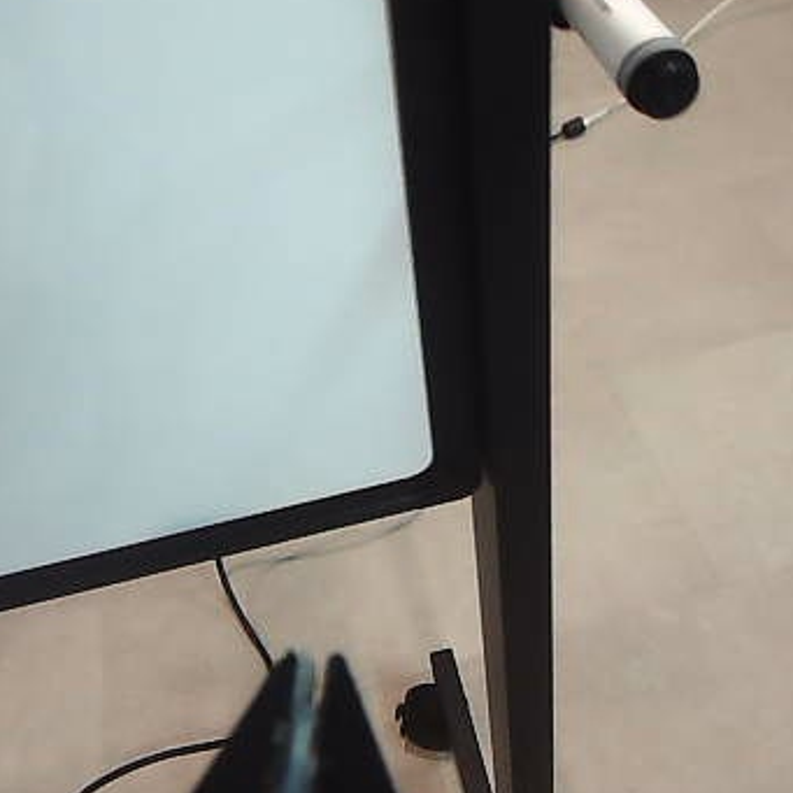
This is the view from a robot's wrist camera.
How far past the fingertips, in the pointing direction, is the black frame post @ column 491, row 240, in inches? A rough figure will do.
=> 7
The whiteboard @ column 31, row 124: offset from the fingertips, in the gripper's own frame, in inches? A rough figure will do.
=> left 3; down 1; forward 7
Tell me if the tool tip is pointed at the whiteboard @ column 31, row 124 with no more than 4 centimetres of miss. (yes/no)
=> No
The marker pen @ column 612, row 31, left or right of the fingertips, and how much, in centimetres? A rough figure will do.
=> right 5
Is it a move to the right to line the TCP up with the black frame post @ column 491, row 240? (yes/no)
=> Yes
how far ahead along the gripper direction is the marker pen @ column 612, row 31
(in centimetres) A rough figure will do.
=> 16
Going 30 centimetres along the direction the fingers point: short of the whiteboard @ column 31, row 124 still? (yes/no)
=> No
